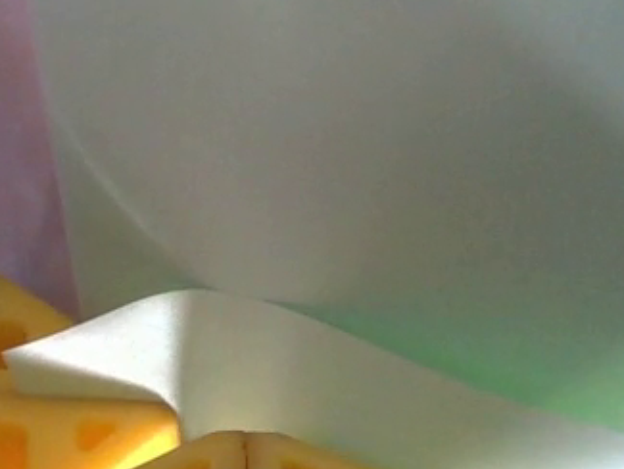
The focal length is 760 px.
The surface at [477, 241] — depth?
I'd say 7.8 centimetres.

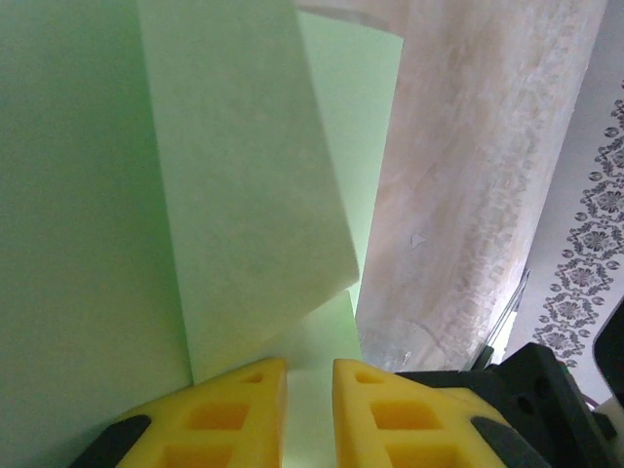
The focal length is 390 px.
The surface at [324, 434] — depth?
I'd say 10.8 centimetres.

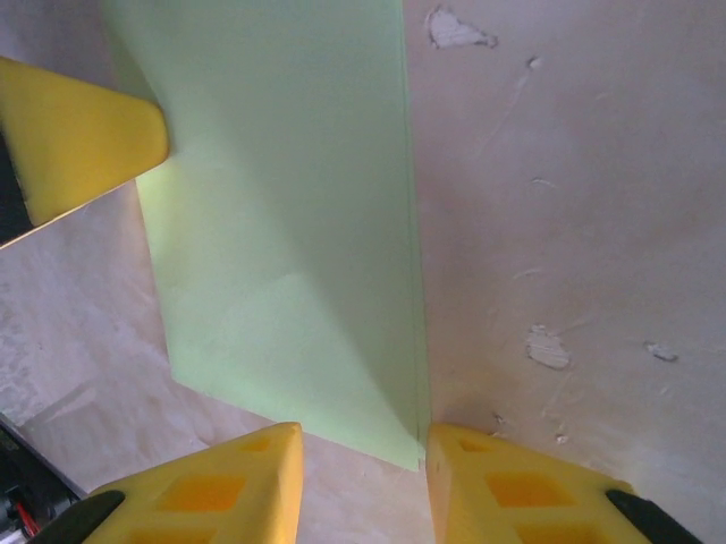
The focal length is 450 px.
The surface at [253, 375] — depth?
I'd say 12.8 centimetres.

